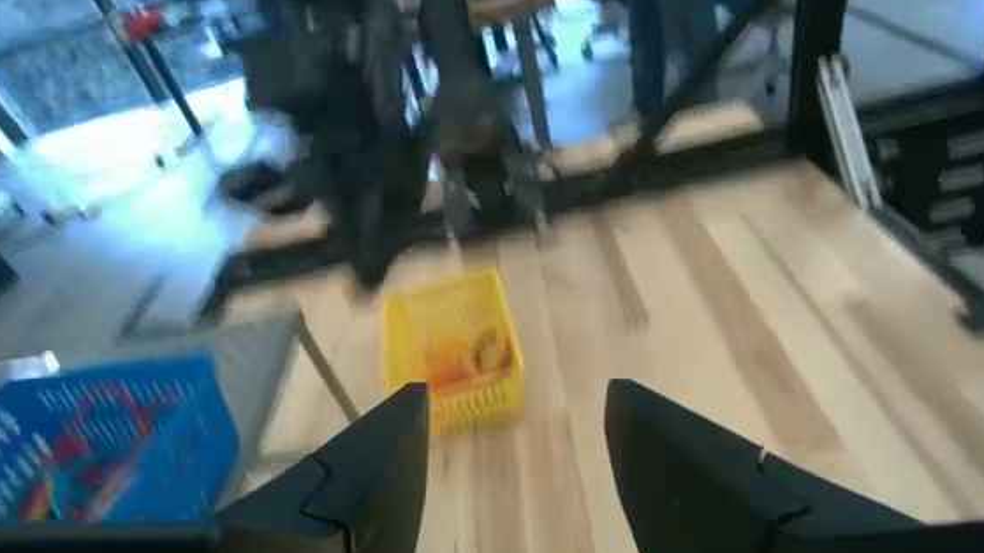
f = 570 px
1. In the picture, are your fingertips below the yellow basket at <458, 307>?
Yes.
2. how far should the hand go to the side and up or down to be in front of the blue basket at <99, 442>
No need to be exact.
Left by 22 centimeters and down by 12 centimeters.
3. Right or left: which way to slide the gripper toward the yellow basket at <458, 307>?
Left.
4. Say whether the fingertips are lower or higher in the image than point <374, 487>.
Higher.
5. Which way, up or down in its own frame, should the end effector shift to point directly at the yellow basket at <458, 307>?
Down.
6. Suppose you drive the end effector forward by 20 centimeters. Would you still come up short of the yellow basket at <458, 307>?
Yes.
